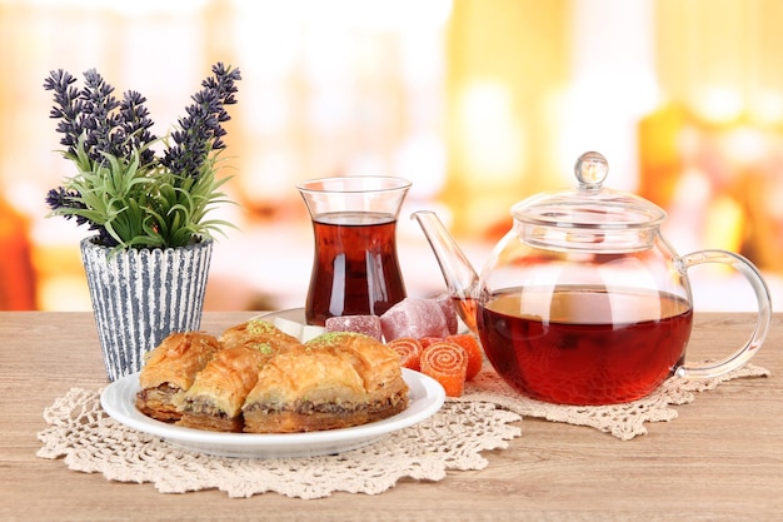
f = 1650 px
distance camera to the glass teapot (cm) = 83.8
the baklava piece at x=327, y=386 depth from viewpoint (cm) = 76.2
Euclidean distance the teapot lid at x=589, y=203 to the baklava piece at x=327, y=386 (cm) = 18.2
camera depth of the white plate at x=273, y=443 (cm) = 74.2
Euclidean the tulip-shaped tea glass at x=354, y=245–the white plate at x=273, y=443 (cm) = 22.9
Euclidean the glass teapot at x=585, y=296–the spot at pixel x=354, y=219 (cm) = 17.2
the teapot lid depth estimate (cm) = 85.1
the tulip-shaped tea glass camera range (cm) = 94.9
